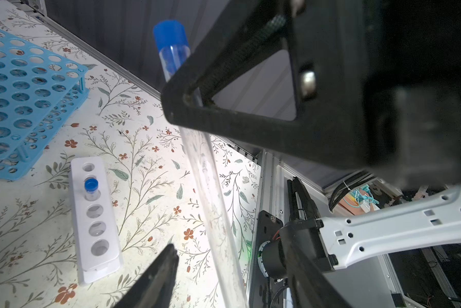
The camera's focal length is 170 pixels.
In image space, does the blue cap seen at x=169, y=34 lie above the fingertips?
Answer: Yes.
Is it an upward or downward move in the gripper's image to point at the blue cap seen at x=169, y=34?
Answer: Go up.
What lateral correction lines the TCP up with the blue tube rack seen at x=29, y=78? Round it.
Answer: 30 centimetres to the left, approximately.
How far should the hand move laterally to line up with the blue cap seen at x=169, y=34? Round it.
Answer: It comes to 3 centimetres to the left.
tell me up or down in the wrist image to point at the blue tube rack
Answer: Head up to aim at the blue tube rack.
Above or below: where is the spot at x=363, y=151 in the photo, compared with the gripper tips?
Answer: The spot at x=363, y=151 appears above the gripper tips in the photo.
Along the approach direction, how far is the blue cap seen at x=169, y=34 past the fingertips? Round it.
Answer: 3 centimetres from the fingertips.
